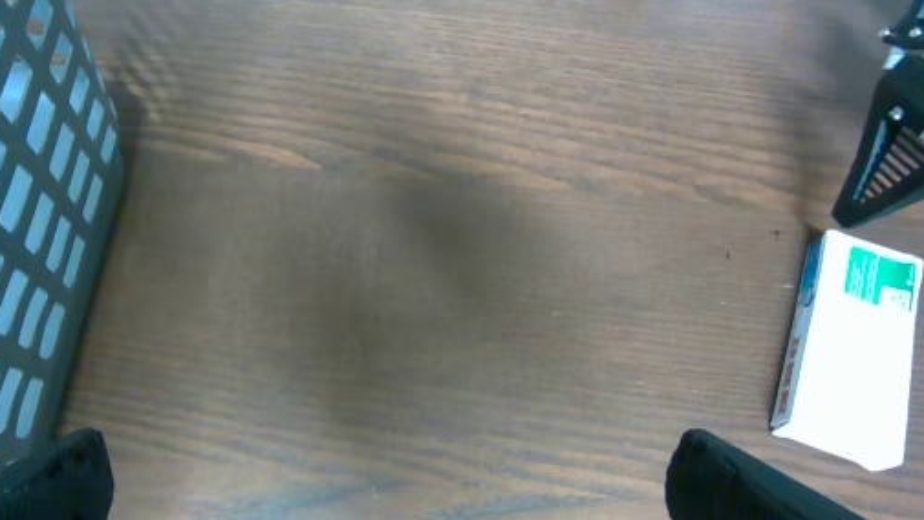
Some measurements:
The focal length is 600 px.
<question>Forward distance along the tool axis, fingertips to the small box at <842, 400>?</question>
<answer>about 17cm</answer>
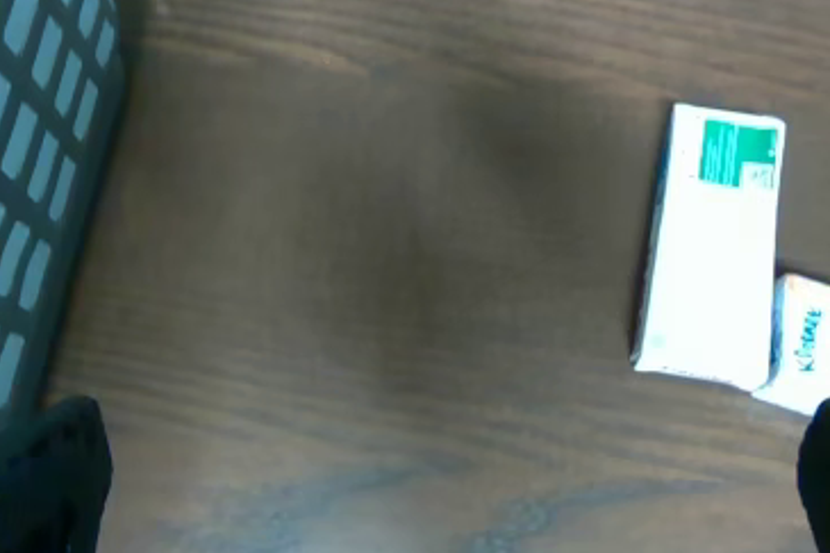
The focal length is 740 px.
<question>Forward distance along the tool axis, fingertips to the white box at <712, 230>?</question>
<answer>about 21cm</answer>
